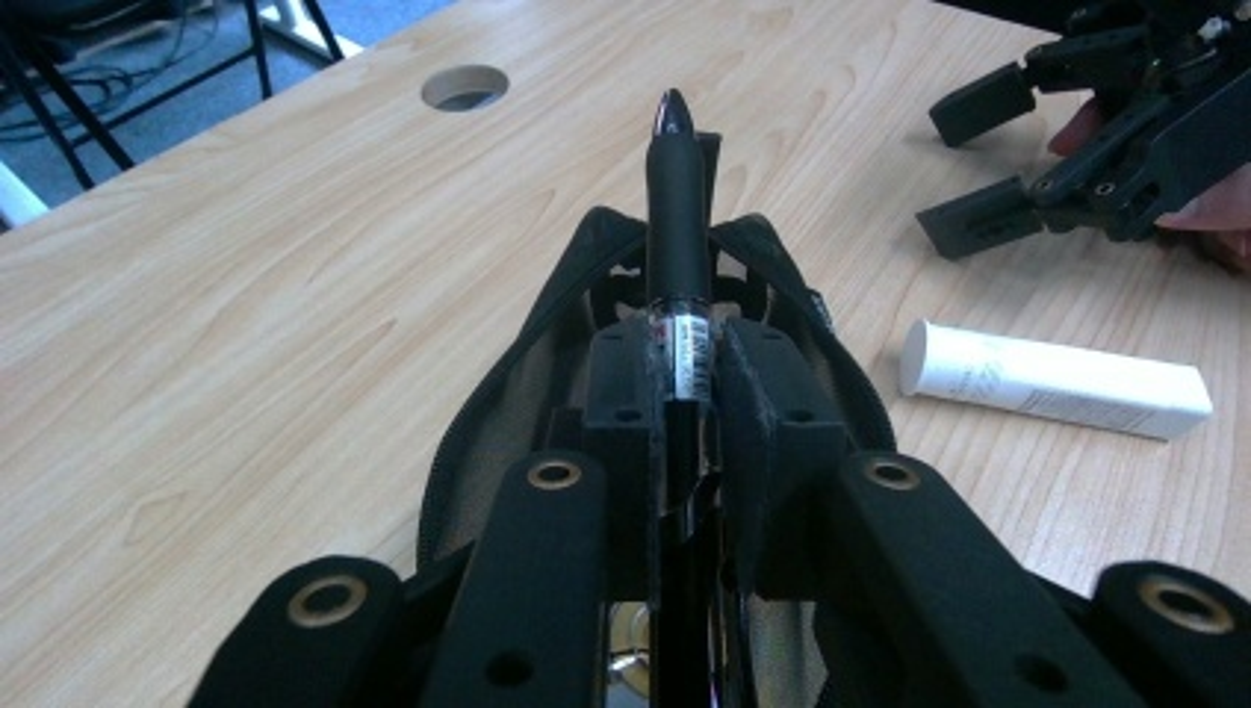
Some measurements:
Question: More than 1 cm wide: is that true of the white tube located at 1096,390? Reply YES or NO.
Answer: YES

